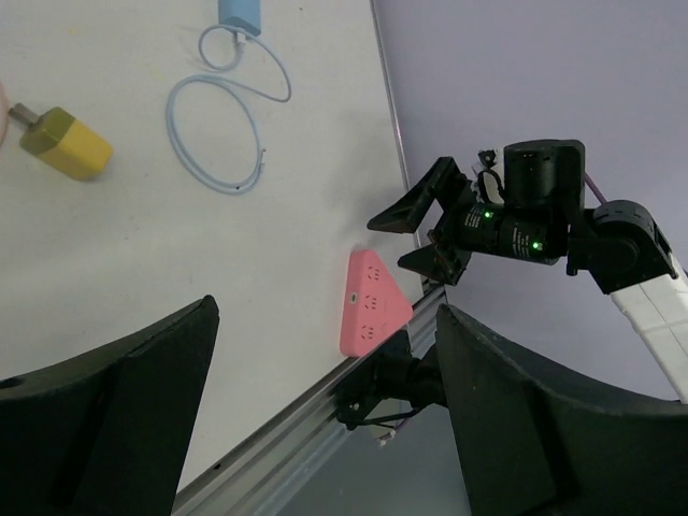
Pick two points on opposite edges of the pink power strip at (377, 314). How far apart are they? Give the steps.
Actual size ≈ 12.3 cm
Edge pixels: (373, 349), (383, 264)
Size in pixels = √((383 - 373)² + (349 - 264)²) = 86 px
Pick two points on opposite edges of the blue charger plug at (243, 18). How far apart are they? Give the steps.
Actual size ≈ 4.5 cm
Edge pixels: (218, 18), (260, 18)
Size in pixels = 260 - 218 = 42 px
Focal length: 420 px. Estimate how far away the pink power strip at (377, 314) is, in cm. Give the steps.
Depth = focal length · actual size / size in pixels = 420 · 12.3 / 86 = 60.1 cm
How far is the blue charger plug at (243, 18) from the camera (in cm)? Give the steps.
Depth = focal length · actual size / size in pixels = 420 · 4.5 / 42 = 45.0 cm
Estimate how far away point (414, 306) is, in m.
0.773
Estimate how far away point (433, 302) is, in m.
0.827
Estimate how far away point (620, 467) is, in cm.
5.4
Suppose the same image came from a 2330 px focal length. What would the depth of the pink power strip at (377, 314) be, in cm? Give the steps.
Depth = focal length · actual size / size in pixels = 2330 · 12.3 / 86 = 333.2 cm
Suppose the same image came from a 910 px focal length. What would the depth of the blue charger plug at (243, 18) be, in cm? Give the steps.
Depth = focal length · actual size / size in pixels = 910 · 4.5 / 42 = 97.5 cm
